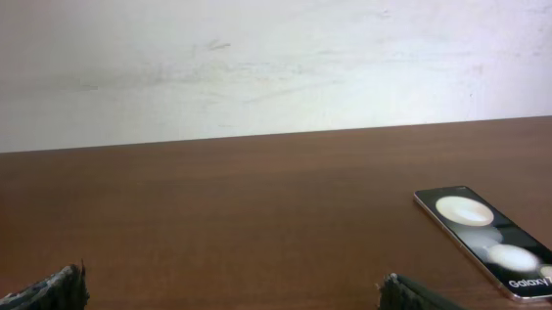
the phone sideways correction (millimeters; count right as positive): +264
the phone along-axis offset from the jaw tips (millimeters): 175
